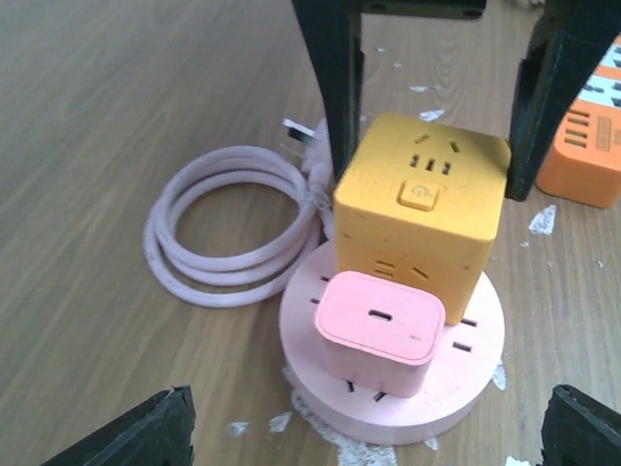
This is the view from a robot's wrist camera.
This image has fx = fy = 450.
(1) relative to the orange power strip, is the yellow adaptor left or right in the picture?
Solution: left
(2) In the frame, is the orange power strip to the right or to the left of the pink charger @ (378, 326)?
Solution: right
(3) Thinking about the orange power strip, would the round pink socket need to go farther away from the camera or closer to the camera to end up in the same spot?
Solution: farther
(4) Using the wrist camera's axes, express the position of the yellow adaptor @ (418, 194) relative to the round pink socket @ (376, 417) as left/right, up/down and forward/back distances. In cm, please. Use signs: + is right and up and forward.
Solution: [+1.4, +8.5, -1.8]
